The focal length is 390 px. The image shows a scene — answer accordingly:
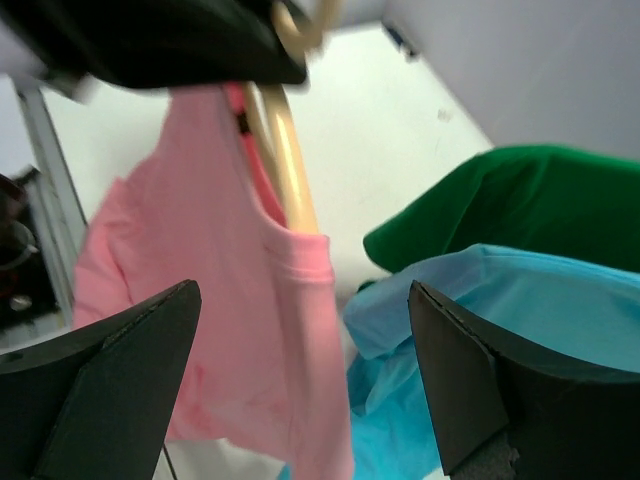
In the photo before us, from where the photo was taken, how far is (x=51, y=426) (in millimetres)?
67

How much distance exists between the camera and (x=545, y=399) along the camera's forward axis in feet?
0.200

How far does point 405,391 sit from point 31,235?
518 mm

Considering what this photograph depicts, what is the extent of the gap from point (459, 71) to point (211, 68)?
0.731 m

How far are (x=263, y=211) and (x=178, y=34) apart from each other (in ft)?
0.241

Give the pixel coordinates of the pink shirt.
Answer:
[249,330]

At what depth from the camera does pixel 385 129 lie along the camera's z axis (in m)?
0.710

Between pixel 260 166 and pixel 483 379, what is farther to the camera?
pixel 260 166

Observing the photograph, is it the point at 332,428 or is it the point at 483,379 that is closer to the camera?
the point at 483,379

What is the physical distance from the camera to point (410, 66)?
2.632 ft

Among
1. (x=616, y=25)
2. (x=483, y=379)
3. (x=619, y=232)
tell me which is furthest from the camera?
(x=616, y=25)

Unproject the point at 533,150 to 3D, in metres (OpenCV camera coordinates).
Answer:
(0.145, -0.065, 0.265)

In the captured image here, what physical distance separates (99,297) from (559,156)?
1.646 ft

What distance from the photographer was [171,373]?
121mm

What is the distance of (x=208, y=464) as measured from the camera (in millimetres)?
437

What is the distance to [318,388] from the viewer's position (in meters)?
0.165

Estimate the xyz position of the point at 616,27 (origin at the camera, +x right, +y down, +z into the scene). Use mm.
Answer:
(397, -293, 520)

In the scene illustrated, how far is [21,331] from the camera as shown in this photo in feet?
1.494
